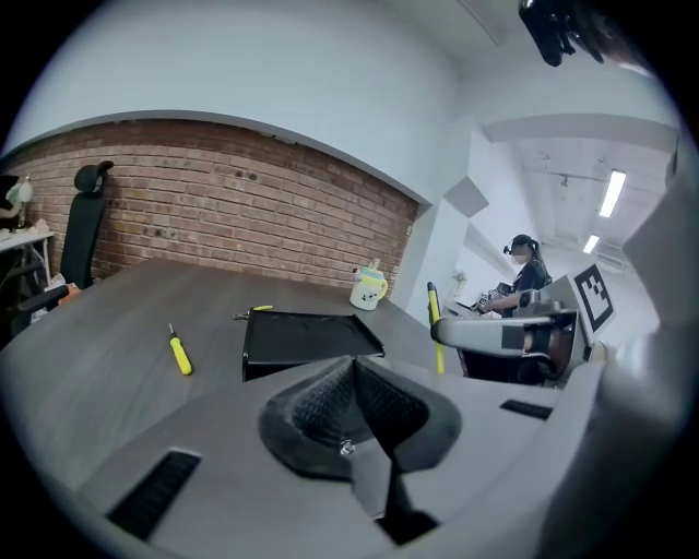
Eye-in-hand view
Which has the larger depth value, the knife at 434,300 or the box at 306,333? the box
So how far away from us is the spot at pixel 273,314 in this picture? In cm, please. 31 cm
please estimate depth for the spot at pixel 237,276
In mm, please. 588 mm
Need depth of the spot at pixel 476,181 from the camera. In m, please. 0.81 m
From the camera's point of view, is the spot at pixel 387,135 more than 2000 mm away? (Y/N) N
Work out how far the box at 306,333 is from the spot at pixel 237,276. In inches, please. 19 in
